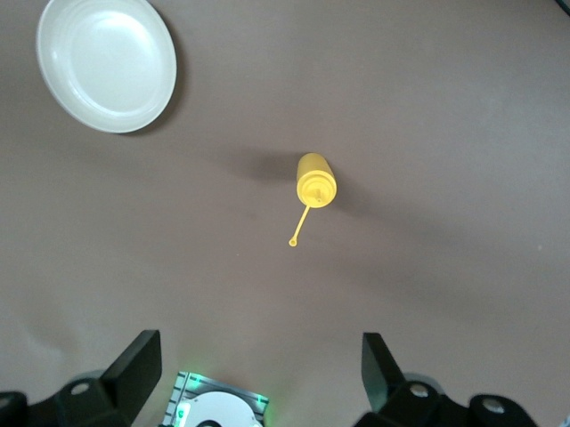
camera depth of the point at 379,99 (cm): 51.0
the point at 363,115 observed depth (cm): 51.8
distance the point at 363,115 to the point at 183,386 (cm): 64.4
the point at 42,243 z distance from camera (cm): 62.0
